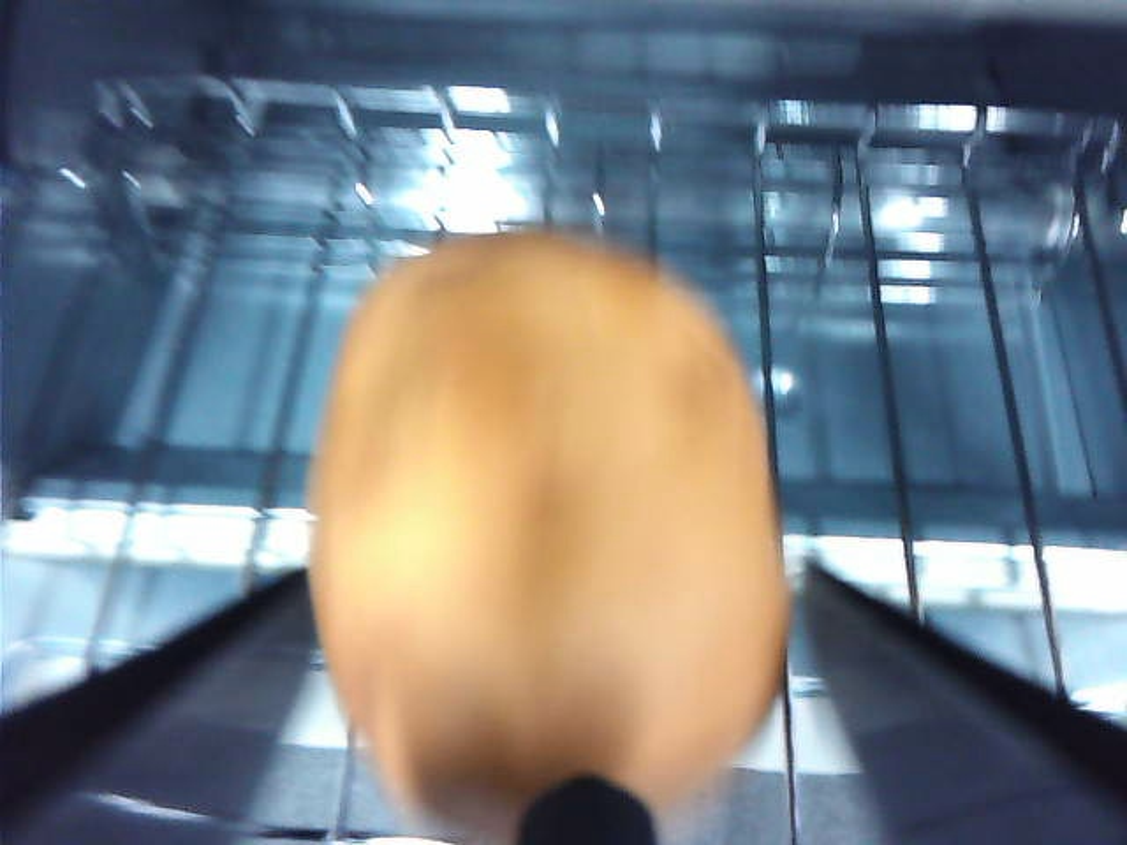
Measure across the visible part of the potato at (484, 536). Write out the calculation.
True size ≈ 5.6 cm
Edges: (310, 564), (771, 492)
Size in pixels = √((771 - 310)² + (564 - 492)²) = 467 px
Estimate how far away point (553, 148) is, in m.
0.239
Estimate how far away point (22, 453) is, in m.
0.167
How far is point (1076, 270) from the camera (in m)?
0.221
